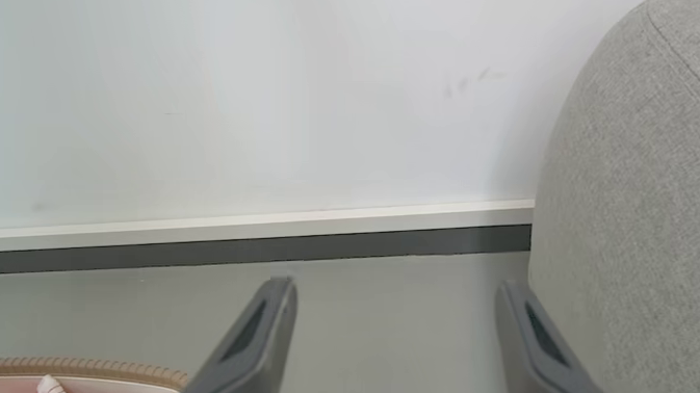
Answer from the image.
depth of the spot at 638,137
Report lengths in centimeters.
21.5 cm.
How far does the spot at 145,339 lie from the point of view of this shot, in centimeters?
56.5 cm.
Is the spot at 382,236 farther from the camera than the spot at 589,320, or is it the other way around?
The spot at 382,236.
How far from the camera would you say the spot at 431,121 is, in centimeters?
49.6 cm.
What's the distance from my viewpoint to the spot at 421,290, in centimeters?
55.7 cm.
what is distance of the spot at 25,77 to the camera
Report lengths in centimeters.
51.6 cm.
